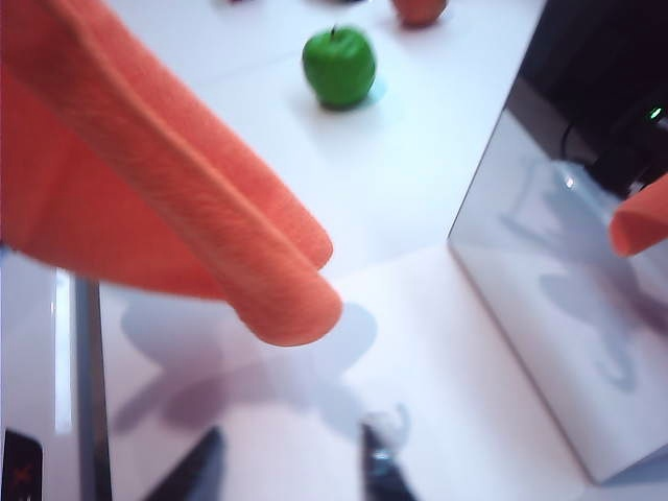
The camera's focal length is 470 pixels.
Q: Is the green apple near (x=337, y=56) less than 30 cm from the gripper's fingertips? Return a boolean.
A: false
